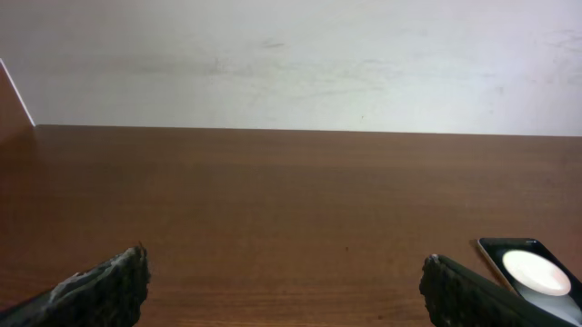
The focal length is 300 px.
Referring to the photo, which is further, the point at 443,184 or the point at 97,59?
the point at 97,59

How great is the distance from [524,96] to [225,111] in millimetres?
606

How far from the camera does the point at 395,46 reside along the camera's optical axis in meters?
0.542

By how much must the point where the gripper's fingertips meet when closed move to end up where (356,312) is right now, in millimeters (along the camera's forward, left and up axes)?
(171, -60, -101)

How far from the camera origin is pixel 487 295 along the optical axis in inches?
2.72

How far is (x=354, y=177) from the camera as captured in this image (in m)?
0.471

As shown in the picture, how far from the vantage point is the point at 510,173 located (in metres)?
0.490

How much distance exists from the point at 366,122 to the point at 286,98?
172 millimetres

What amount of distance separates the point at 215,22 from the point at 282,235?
397 mm

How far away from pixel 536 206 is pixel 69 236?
0.611 m

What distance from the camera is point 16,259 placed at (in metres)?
0.311

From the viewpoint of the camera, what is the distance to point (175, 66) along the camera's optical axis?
1.833 ft

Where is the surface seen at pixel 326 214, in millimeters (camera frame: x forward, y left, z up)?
(390, -46, -67)

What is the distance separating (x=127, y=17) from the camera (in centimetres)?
51.6

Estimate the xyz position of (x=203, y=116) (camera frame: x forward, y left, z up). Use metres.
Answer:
(0.610, 0.183, 0.098)

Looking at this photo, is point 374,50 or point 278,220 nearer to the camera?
point 278,220

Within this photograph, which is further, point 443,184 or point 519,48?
point 519,48

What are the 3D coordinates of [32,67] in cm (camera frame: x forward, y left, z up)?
(55.8, 49.6, 18.5)

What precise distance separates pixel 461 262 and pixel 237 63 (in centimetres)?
47.7

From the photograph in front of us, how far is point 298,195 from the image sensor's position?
0.425 m

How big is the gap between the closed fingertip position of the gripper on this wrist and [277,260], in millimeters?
235

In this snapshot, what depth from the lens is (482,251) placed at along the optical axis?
1.098ft

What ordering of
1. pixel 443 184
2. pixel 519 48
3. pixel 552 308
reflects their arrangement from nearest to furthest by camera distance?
pixel 552 308 → pixel 443 184 → pixel 519 48

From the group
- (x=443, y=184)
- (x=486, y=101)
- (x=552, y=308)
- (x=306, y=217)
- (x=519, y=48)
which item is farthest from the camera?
(x=486, y=101)

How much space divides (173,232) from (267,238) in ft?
0.376

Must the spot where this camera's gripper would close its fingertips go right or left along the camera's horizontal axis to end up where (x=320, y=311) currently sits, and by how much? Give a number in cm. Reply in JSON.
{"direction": "right", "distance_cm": 2.7}

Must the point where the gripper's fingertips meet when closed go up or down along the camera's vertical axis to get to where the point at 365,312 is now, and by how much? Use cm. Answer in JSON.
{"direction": "down", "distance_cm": 10.1}
